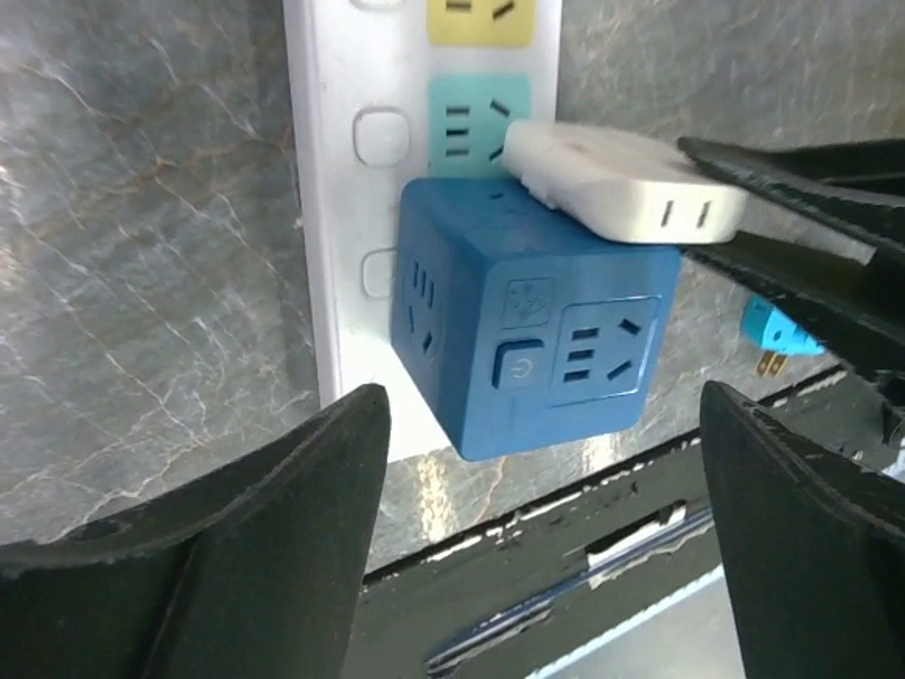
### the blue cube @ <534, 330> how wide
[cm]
7.7 cm

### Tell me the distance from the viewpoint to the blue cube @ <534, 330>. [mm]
164 mm

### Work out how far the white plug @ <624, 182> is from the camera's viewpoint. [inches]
6.5 in

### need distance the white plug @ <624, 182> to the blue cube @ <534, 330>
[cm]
4.2 cm

